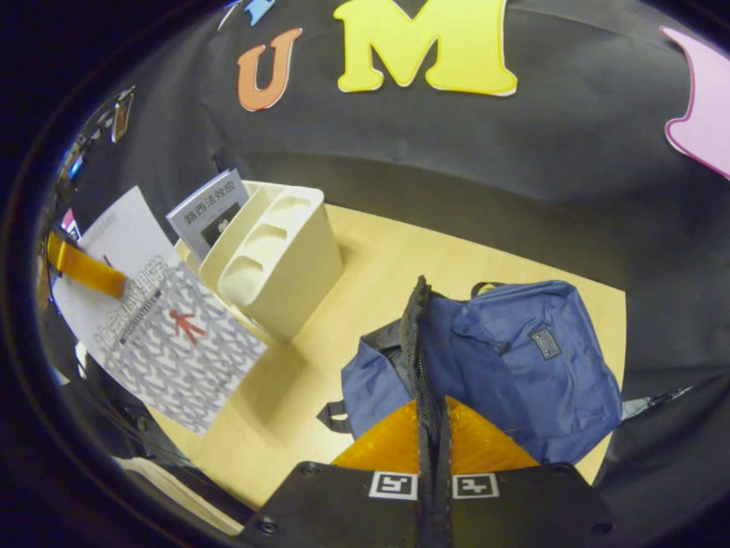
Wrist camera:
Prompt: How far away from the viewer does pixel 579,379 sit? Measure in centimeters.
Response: around 24.2 centimeters

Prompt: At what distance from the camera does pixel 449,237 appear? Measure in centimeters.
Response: around 54.5 centimeters

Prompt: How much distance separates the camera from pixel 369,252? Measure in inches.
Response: around 22.2 inches

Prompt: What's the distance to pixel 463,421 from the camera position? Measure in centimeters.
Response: around 10.2 centimeters

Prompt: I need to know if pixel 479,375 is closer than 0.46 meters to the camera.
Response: yes

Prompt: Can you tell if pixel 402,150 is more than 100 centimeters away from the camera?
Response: no

